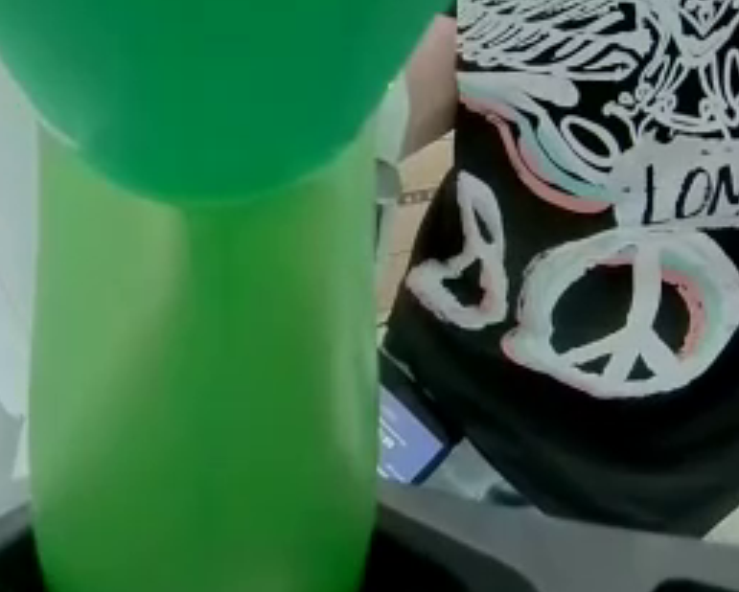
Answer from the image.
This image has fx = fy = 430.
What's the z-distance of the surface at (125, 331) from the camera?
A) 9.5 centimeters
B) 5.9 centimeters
B
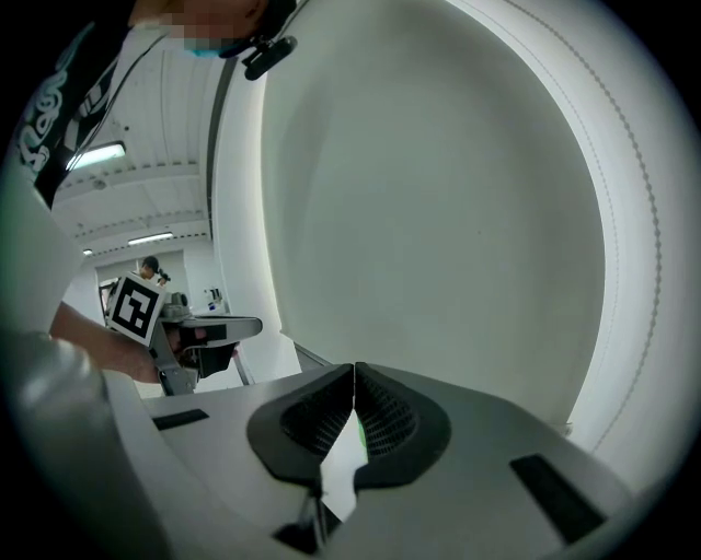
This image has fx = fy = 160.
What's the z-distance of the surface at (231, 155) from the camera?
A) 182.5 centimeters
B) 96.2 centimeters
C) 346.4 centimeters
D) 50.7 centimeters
D
